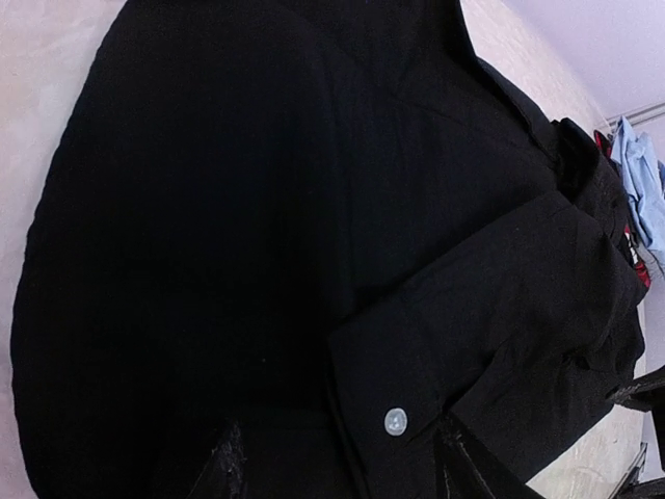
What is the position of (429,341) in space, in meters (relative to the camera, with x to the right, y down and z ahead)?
(0.046, 0.044, 0.170)

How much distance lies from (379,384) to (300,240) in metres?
0.064

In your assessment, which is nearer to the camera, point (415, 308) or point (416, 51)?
point (415, 308)

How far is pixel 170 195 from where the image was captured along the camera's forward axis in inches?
4.54

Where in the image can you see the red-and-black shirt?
[636,265]

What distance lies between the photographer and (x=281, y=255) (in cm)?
13.2

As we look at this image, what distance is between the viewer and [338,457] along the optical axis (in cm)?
12.7

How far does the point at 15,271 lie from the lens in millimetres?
92

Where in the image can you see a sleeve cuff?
[416, 386]

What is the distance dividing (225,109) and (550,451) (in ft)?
1.016

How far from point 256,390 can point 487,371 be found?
0.140m

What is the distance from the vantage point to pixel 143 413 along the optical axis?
97mm

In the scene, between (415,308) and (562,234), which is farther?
(562,234)

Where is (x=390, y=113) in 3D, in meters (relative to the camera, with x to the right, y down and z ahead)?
(0.030, -0.073, 0.188)

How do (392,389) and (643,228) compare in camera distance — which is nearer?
(392,389)

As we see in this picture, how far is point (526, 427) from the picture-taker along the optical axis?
0.687ft

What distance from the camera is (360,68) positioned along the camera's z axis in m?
0.166

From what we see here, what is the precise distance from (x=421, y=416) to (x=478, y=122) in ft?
0.647

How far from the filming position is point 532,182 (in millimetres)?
265
